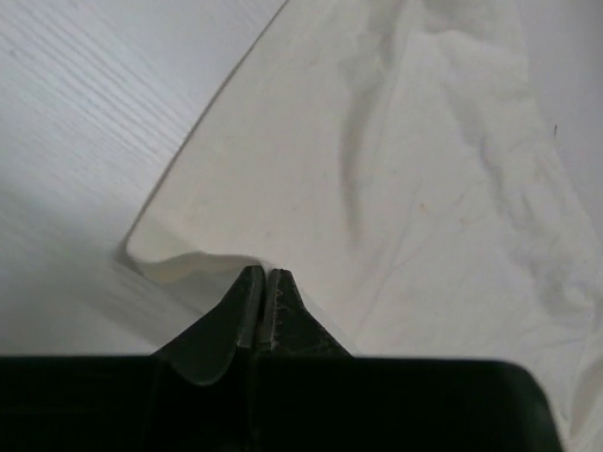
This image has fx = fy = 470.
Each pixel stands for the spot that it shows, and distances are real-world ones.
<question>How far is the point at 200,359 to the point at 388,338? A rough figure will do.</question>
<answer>26 centimeters</answer>
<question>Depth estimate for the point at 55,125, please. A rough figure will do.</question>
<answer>19 centimeters</answer>
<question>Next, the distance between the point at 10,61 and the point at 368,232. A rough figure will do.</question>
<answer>21 centimeters</answer>
